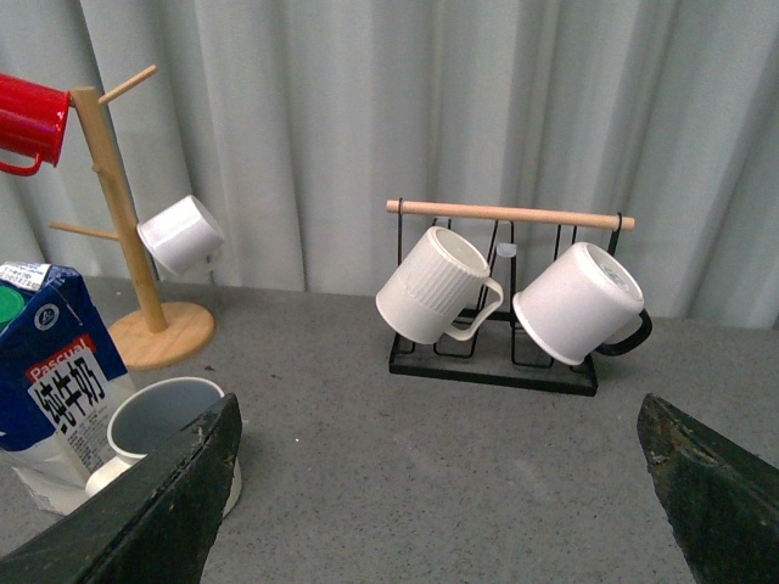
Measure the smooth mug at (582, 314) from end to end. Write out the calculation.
Real span ~ 10.8 cm
Endpoints: (544, 348), (629, 274)
Span in the image = sqrt((629 - 544)**2 + (348 - 274)**2) = 113 px
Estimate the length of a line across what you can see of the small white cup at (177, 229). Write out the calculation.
Real span ~ 6.7 cm
Endpoints: (166, 209), (198, 263)
Span in the image = sqrt((198 - 166)**2 + (263 - 209)**2) = 63 px
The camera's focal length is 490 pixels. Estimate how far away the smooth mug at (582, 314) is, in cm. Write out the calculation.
Depth = focal length * real span / span in the image = 490 * 10.8 / 113 = 46.8 cm
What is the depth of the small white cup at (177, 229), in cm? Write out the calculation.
Depth = focal length * real span / span in the image = 490 * 6.7 / 63 = 52.1 cm
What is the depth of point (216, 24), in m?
0.508
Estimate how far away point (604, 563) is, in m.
0.357
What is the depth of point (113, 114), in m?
0.573
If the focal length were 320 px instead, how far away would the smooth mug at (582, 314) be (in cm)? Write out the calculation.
Depth = focal length * real span / span in the image = 320 * 10.8 / 113 = 30.6 cm
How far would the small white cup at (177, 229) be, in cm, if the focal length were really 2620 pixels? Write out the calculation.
Depth = focal length * real span / span in the image = 2620 * 6.7 / 63 = 278.6 cm
